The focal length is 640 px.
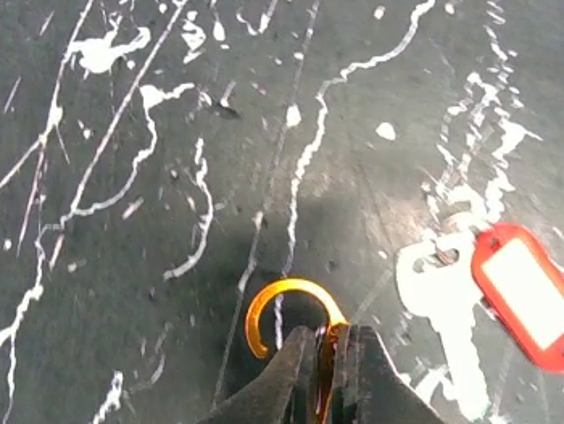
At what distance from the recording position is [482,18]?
182 mm

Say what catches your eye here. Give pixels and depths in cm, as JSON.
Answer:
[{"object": "table", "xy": [44, 360], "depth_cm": 18.5}]

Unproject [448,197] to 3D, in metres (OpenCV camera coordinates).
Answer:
(0.048, -0.004, 0.181)

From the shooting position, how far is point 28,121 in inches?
7.36

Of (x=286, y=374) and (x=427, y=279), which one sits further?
(x=427, y=279)

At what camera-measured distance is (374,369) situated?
0.357ft

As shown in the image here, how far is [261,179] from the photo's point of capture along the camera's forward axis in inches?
7.22

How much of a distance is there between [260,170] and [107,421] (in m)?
0.084

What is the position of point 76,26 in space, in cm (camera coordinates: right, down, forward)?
(-5.6, -5.0, 18.7)

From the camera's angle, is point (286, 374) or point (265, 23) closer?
point (286, 374)

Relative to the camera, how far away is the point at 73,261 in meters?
0.185

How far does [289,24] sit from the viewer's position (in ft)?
0.606

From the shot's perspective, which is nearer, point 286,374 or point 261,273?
point 286,374

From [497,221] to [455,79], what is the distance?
4.3cm

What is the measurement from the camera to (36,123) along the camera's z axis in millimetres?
187

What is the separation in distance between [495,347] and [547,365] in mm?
16

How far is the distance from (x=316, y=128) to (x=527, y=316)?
82 mm

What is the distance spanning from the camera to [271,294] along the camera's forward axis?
0.595 ft
